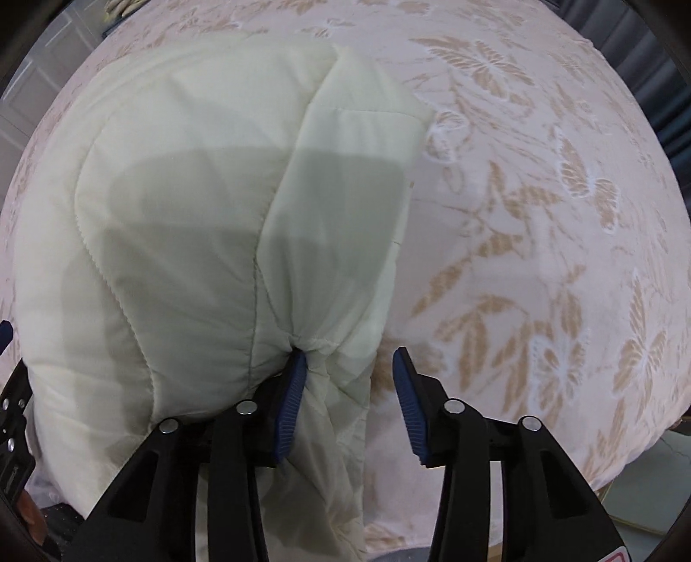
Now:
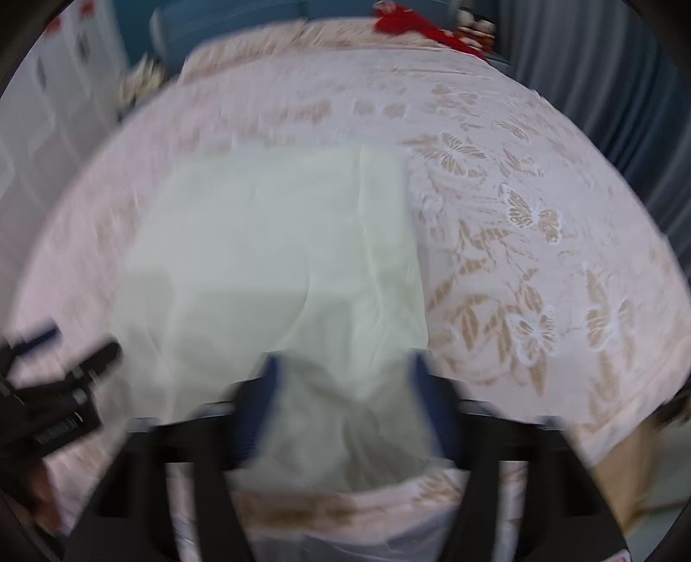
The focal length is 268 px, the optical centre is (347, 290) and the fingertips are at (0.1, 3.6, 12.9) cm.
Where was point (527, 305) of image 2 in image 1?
[561, 324]
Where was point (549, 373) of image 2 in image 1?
[557, 427]
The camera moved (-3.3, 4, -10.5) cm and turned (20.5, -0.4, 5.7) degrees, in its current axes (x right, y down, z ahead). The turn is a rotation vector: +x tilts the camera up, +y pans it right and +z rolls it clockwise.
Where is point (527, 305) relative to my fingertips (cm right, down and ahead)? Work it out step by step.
In image 1: (561, 324)
Lens distortion: significant, but it mostly cancels in the depth
With the camera's turn undone = (561, 324) rotated by (-20.5, 0.4, -5.7) degrees = (594, 406)
Parallax in y = 406 - 305 = 101 px
Pixels from centre = 406 - 290 = 116 px
Depth = (focal length × move down - pixels from centre × move ahead) / parallax = (268 × 4 - 116 × (-10.5)) / 101 = (1072 - (-1218)) / 101 = 2290 / 101 = 22.7 cm
Right of the camera ≈ 18.2 cm
Down from the camera ≈ 1.5 cm
From the fingertips = (right, down, depth) - fingertips = (18.2, 1.5, 22.7) - (0.1, 3.6, 12.9) = (18.1, -2.1, 9.8) cm
Would the fingertips close on that exact spot? no
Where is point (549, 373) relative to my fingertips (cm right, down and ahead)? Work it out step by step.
In image 1: (557, 427)
Lens distortion: too large to triangulate
Estimated depth ≈ 19.0 cm
Right of the camera ≈ 19.1 cm
Down from the camera ≈ 7.8 cm
From the fingertips = (right, down, depth) - fingertips = (19.1, 7.8, 19.0) - (0.1, 3.6, 12.9) = (19.0, 4.2, 6.1) cm
Would the fingertips close on that exact spot? no
